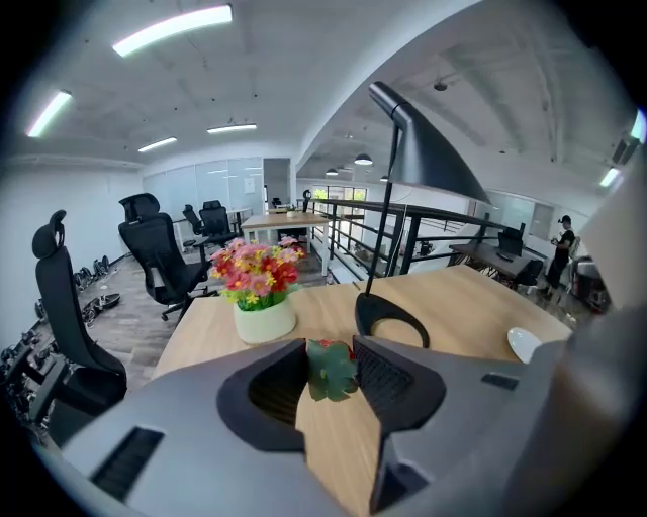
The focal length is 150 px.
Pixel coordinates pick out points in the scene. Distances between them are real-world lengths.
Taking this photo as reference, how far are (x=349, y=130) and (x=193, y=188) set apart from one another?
211.64 inches

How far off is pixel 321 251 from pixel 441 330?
2441mm

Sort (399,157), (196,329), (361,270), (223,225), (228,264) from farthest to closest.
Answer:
1. (223,225)
2. (361,270)
3. (196,329)
4. (228,264)
5. (399,157)

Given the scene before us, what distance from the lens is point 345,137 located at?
4.721 meters

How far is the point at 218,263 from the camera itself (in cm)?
20.1

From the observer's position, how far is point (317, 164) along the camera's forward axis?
21.620 feet

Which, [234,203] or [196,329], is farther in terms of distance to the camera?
[234,203]

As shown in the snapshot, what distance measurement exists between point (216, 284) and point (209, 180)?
404.8 cm

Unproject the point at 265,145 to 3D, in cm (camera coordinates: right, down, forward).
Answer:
(-189.6, -365.2, 392.9)

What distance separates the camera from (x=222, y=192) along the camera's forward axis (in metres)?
4.027

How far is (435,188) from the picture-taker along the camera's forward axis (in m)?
0.146

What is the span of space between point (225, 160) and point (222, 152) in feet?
0.851

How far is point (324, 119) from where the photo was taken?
1.874 meters

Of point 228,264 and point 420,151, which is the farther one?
point 228,264

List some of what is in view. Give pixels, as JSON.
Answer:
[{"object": "strawberry", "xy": [331, 369]}]

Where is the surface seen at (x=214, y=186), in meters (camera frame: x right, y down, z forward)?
(-3.457, -2.370, 3.862)

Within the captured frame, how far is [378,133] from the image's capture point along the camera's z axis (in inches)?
164.81

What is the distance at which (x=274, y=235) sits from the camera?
4.136 metres
